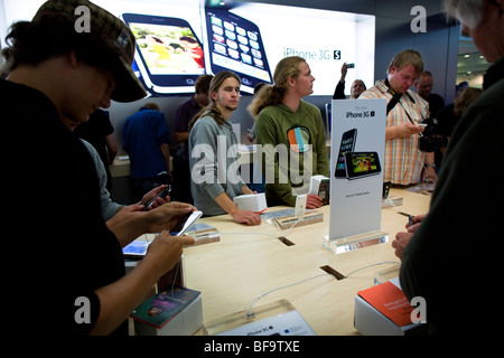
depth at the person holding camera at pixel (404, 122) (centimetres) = 209.4
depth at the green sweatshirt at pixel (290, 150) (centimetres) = 199.8
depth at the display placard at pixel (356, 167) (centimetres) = 142.1
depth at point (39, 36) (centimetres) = 87.5
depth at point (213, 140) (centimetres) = 182.0
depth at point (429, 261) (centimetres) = 82.3
